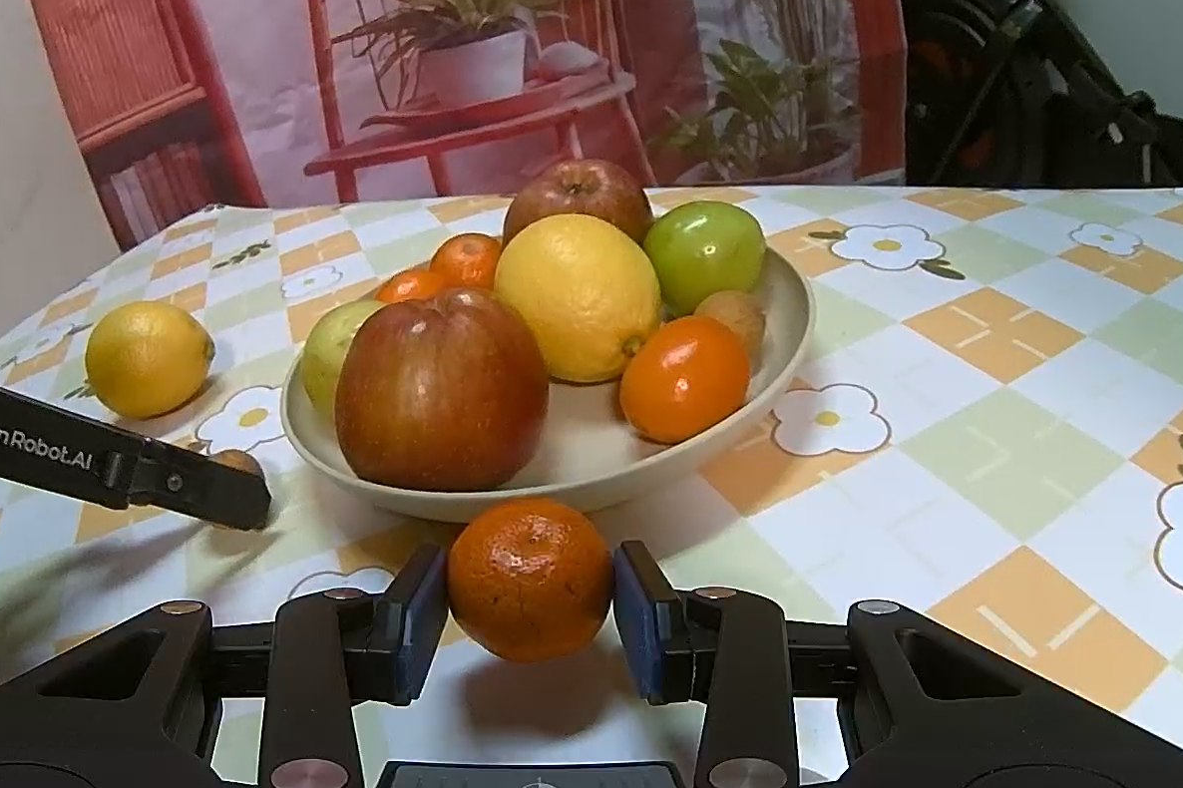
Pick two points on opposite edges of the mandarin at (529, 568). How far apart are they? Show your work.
Actual size ≈ 3.1 cm
Edge pixels: (529, 499), (529, 663)
Apparent size = 663 - 499 = 164 px
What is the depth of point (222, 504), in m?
0.211
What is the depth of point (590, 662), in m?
0.170
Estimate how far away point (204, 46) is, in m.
0.778
